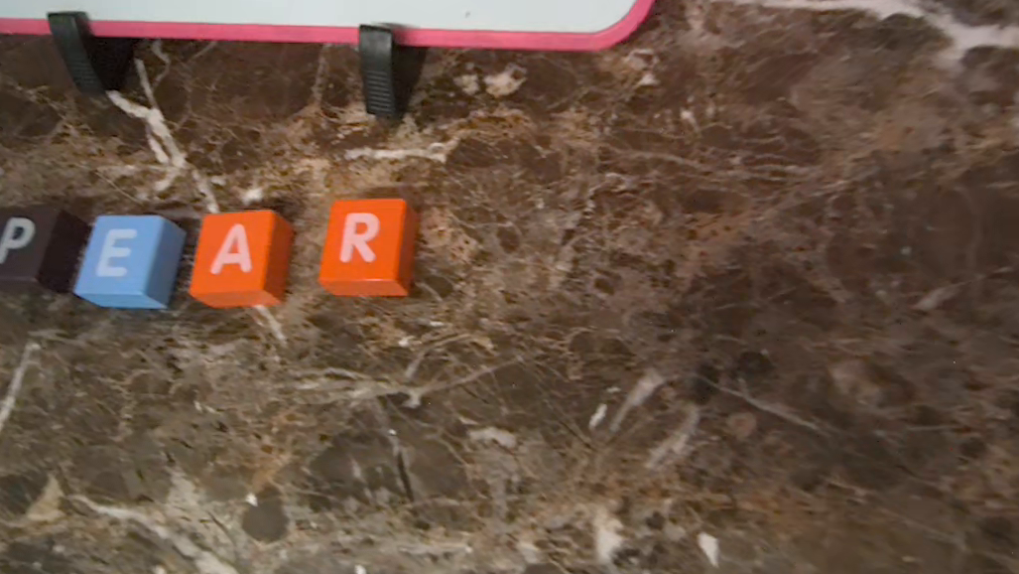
how wide would u say the block seen at column 375, row 225 is
Use a full sentence.
=> Width-wise, the block seen at column 375, row 225 comes in at 3.3 centimetres.
how wide would u say the cube seen at column 243, row 250 is
Use a full sentence.
=> Width-wise, the cube seen at column 243, row 250 comes in at 3.3 centimetres.
Work out how far the block seen at column 375, row 225 is from the camera's viewpoint. Use a full sentence.
=> The block seen at column 375, row 225 is at a depth of 24.0 centimetres.
